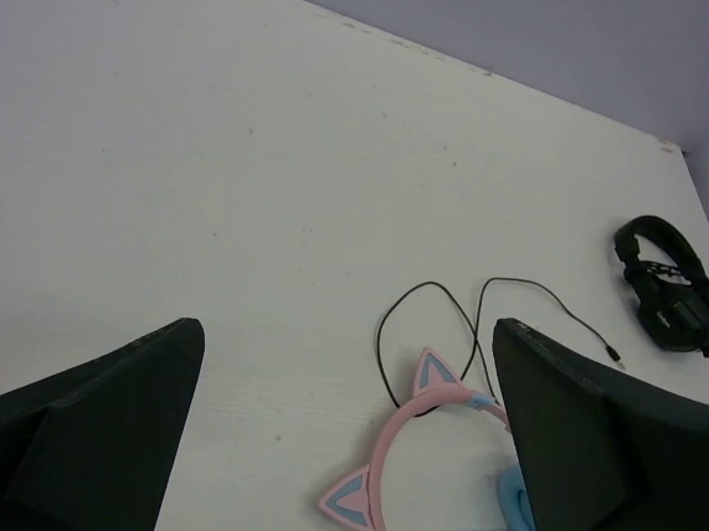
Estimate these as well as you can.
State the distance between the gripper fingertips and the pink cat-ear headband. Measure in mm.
286 millimeters
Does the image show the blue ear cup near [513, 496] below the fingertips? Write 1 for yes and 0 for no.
1
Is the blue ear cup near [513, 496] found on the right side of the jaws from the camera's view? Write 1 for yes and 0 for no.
1
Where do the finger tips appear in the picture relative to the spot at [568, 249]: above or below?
below
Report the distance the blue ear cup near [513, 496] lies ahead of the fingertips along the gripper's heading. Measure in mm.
39 millimeters
